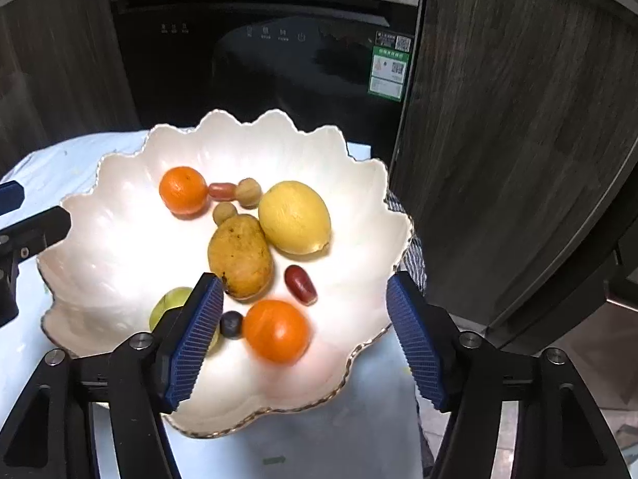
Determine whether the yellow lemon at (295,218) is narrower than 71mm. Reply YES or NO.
YES
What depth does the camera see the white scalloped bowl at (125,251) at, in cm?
~25.5cm
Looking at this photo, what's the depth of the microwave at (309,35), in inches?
~14.7in
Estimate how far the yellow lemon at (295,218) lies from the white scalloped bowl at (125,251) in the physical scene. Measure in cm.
~16.2cm
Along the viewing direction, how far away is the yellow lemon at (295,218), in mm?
~231mm
